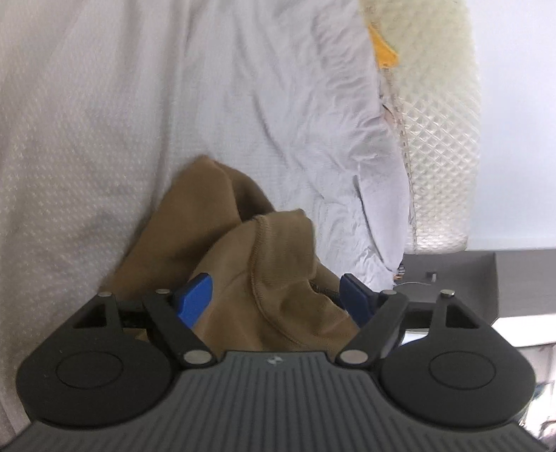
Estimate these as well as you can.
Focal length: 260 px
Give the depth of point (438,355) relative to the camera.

Somewhere near 5.6 cm.

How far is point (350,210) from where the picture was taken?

It's about 75.4 cm away.

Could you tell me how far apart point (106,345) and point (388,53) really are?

It's about 98.1 cm.

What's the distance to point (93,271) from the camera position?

It's roughly 17.0 cm from the lens.

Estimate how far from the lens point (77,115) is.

Point (77,115) sits about 14.7 cm away.

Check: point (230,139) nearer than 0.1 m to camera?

Nope.

